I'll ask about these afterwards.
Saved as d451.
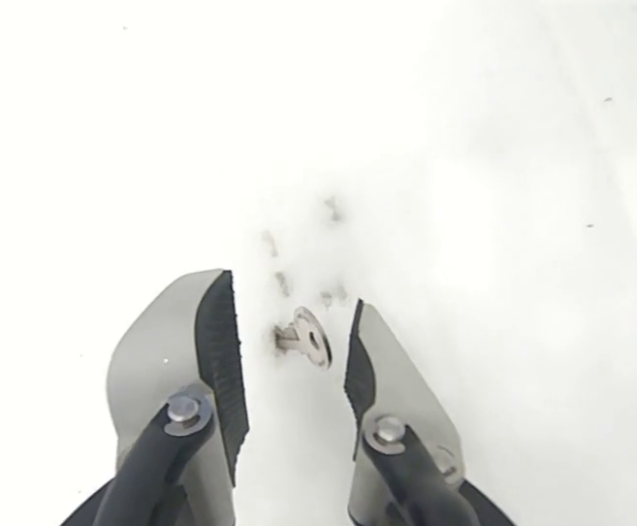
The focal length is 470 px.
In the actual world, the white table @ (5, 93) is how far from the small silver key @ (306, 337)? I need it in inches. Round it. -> Just about 6 in.
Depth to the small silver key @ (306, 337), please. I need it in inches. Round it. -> Somewhere near 6 in.
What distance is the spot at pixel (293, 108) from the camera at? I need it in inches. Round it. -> I'd estimate 7 in.
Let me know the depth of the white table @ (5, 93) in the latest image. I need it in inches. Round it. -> The white table @ (5, 93) in the latest image sits about 8 in away.
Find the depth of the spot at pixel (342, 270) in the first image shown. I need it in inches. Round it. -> Approximately 6 in.
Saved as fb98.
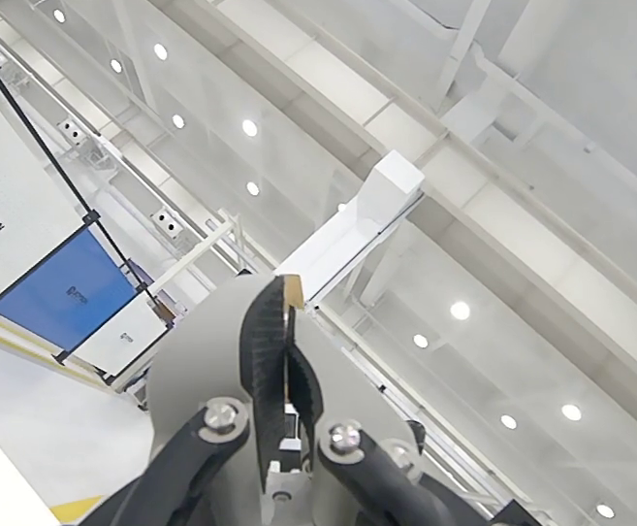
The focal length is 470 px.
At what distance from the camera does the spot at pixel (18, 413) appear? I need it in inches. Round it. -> 96 in or so.
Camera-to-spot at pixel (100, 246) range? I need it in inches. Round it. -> Looks like 143 in.
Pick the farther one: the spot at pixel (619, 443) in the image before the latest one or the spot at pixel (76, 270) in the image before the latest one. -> The spot at pixel (76, 270) in the image before the latest one is the more distant one.
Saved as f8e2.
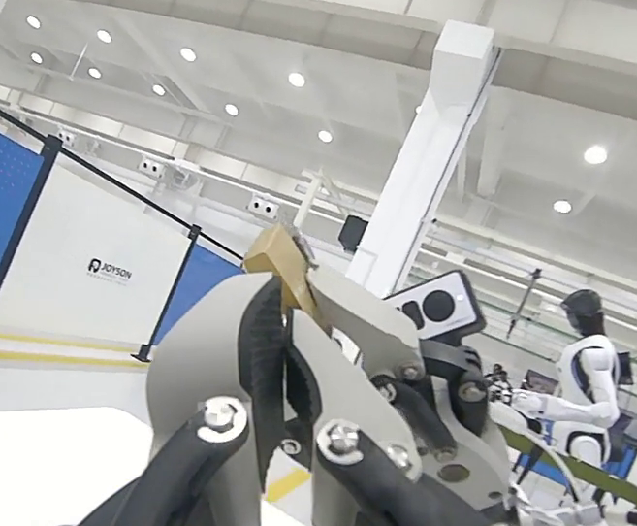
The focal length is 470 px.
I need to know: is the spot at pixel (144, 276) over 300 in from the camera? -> No
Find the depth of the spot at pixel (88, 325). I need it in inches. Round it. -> About 117 in.
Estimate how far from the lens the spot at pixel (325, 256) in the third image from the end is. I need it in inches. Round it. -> 6 in or so.
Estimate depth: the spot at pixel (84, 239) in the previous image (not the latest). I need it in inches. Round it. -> The spot at pixel (84, 239) in the previous image (not the latest) sits about 136 in away.
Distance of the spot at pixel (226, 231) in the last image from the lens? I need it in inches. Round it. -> The camera is 260 in from the spot at pixel (226, 231) in the last image.
